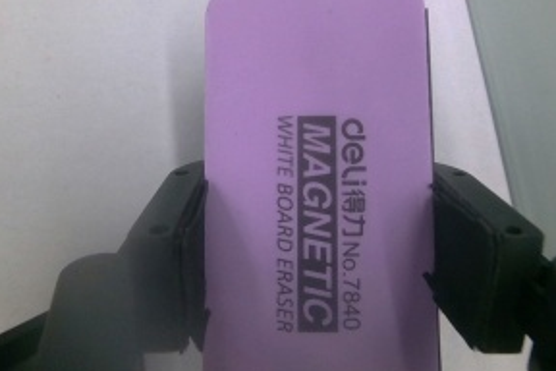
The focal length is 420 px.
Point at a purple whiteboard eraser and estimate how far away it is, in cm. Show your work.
Location: (321, 327)
Edge pixels: (209, 187), (429, 187)
Span in the image = 429 − 209 = 220 px
True span ≈ 4.1 cm
Distance = focal length × true span / span in the image = 420 × 4.1 / 220 = 7.8 cm
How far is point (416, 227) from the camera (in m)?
0.08
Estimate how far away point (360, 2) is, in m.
0.08
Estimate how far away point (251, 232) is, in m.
0.08
